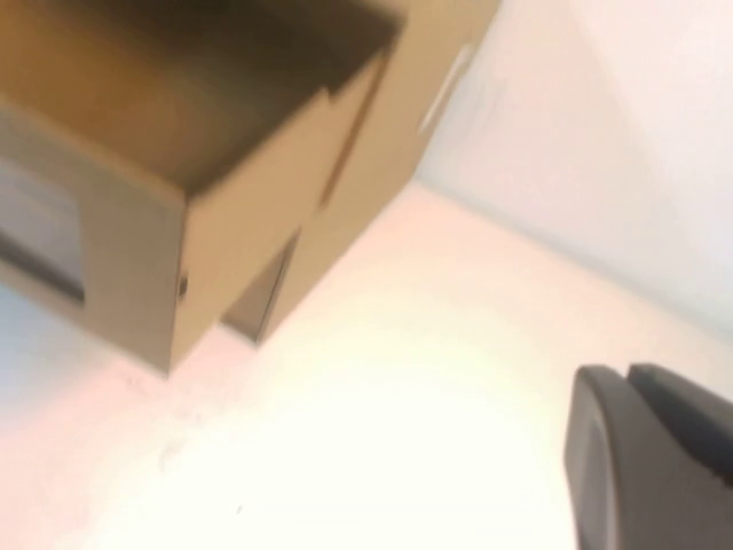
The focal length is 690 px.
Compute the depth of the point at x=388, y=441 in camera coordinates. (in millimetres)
498 mm
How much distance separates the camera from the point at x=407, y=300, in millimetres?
621 mm
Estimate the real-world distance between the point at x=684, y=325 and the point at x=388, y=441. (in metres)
0.390 m
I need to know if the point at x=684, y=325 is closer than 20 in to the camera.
no
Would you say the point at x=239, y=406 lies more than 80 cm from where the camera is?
no
